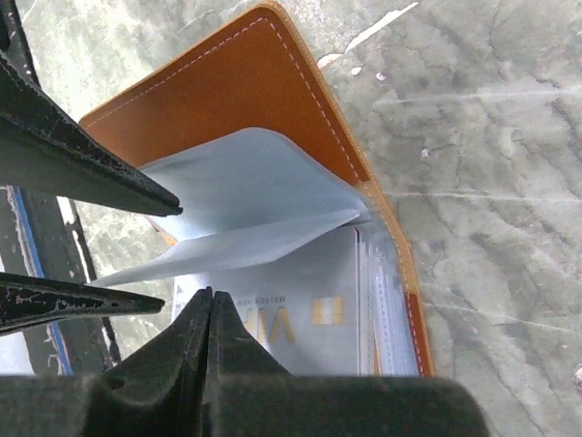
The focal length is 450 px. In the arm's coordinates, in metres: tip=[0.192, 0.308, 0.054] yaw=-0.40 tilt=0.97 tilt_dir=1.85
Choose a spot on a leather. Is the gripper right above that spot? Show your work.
Leather: at (244, 82)
Where the gripper would land: (288, 276)
Error right in the image: about 0.015 m (measured in the arm's xy plane; from this camera angle, the point appears left of the landing spot)
Error up in the image: about 0.066 m
Image right, in the arm's axes = (cos(yaw), sin(yaw)) = (cos(-0.40), sin(-0.40)) = (0.921, -0.389)
Image up, in the arm's axes = (-sin(yaw), cos(yaw)) = (0.389, 0.921)
Move = error right * image right + error up * image up = 0.015 * (0.921, -0.389) + 0.066 * (0.389, 0.921) = (0.039, 0.055) m
Target = tip + move = (0.192, 0.308) + (0.039, 0.055) = (0.231, 0.363) m
Length of the move = sqrt(0.039^2 + 0.055^2) = 0.067 m
Lined up (within 0.02 m)? 0.067 >= 0.02, so no
